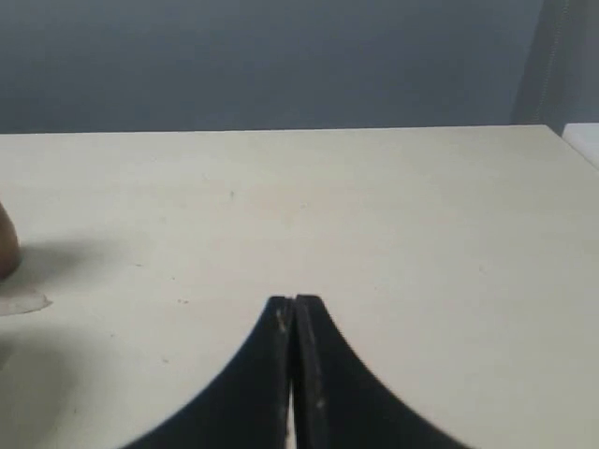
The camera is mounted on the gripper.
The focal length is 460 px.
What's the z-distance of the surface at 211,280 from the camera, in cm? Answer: around 41.6 cm
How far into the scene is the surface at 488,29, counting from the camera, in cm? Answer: around 88.0 cm
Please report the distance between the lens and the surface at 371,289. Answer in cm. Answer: around 40.2 cm
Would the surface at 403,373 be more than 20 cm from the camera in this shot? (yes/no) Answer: yes
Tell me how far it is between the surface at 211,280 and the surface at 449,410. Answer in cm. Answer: around 21.9 cm
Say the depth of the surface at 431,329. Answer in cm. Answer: around 36.3 cm
